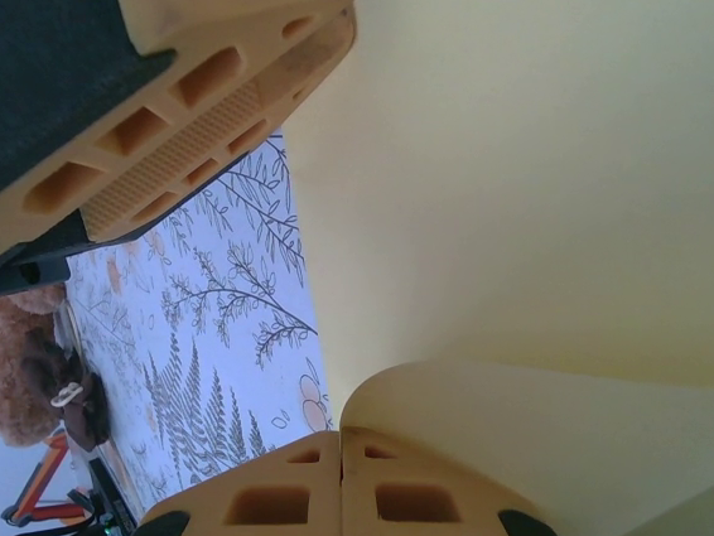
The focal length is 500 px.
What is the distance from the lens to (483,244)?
0.256ft

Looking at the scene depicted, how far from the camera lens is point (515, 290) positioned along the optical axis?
0.075 m

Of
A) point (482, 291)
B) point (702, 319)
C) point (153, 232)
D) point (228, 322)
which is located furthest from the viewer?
point (153, 232)

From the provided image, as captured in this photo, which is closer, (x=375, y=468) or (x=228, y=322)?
(x=375, y=468)

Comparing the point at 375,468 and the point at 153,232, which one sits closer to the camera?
the point at 375,468

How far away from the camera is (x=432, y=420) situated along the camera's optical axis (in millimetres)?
90

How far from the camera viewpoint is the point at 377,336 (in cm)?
10.2

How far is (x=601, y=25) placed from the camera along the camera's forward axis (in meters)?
0.059

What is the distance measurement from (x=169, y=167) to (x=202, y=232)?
7.2 centimetres

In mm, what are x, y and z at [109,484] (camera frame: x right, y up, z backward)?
(-221, -194, -430)

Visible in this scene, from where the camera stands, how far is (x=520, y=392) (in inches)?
3.05

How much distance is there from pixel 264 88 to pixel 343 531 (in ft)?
0.237

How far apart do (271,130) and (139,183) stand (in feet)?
0.098

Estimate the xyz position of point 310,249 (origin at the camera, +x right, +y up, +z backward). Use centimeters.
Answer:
(-1.1, 0.4, -11.4)

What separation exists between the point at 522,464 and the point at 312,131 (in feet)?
0.243

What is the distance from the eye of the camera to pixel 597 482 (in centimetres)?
7.1

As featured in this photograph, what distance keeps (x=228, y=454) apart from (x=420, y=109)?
153 millimetres

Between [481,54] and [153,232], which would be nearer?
[481,54]

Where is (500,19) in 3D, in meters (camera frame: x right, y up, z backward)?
(0.019, 0.034, -0.068)

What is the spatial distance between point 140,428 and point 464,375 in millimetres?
267

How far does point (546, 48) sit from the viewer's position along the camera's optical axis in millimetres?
64

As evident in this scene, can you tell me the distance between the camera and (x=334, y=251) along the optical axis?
0.108 metres

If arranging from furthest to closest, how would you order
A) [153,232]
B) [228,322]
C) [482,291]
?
[153,232] > [228,322] > [482,291]
